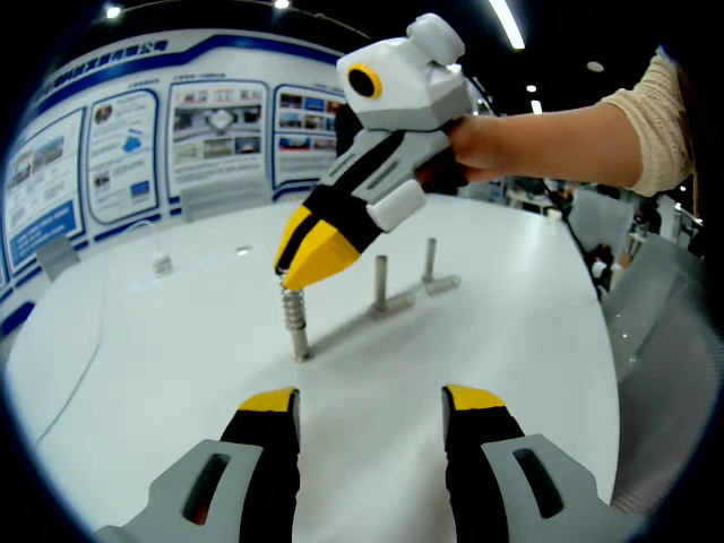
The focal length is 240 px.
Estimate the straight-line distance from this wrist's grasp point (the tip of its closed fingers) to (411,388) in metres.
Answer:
0.055

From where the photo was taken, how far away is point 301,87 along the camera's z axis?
1.797 meters

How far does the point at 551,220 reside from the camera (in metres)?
0.918

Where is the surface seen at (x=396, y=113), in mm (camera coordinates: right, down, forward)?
(19, -101, 123)

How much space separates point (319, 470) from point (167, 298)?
0.301 m

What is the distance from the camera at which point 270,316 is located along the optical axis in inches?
9.25

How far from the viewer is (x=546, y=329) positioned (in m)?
0.208

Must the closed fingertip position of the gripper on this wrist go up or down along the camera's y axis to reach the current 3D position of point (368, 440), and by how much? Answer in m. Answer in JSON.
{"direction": "down", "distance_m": 0.039}

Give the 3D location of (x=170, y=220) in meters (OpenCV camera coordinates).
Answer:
(-1.574, -0.458, 1.419)

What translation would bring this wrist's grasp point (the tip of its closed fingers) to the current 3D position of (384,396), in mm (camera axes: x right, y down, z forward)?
(9, 24, 36)

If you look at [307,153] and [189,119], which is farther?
[307,153]

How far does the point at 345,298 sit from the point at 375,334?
0.238 ft

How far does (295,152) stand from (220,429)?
2434 millimetres

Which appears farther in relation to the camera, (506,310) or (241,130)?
(241,130)

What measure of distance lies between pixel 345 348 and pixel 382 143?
0.539 ft

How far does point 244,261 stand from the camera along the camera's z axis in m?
0.370

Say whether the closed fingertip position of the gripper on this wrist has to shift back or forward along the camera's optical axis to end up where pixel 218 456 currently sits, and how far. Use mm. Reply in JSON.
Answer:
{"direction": "back", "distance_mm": 71}

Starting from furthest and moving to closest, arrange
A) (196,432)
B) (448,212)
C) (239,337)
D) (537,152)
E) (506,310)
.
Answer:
(448,212) → (506,310) → (239,337) → (537,152) → (196,432)

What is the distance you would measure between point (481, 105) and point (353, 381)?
111.17 inches

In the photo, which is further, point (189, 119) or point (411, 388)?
point (189, 119)

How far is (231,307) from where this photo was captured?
0.801 feet

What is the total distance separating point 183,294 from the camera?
0.260m

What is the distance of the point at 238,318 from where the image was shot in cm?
22.6

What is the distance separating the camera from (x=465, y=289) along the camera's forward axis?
0.973 feet

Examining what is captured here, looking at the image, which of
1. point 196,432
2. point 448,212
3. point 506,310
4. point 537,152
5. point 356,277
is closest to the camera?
point 196,432

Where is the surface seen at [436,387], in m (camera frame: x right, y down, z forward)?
(0.051, 0.081, 0.157)

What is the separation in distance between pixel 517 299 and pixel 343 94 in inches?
113.72
